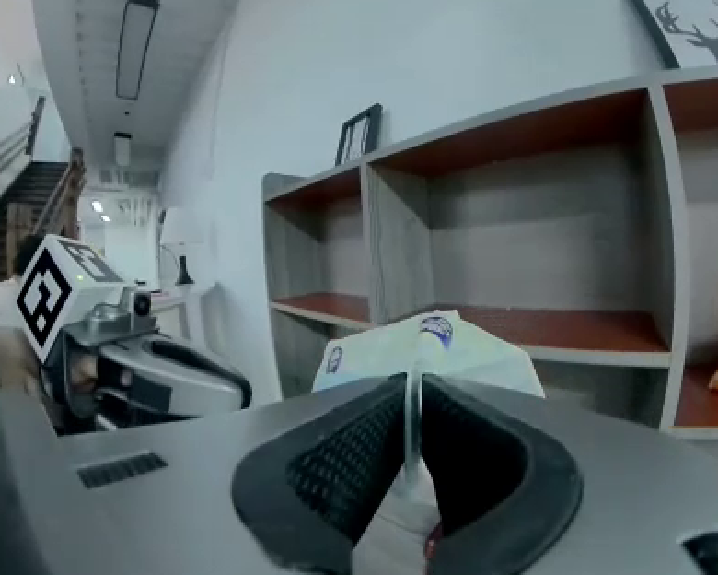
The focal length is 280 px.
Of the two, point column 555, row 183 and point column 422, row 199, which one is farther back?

Point column 422, row 199

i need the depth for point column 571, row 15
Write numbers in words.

Nineteen centimetres

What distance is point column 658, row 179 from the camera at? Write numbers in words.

Thirteen centimetres

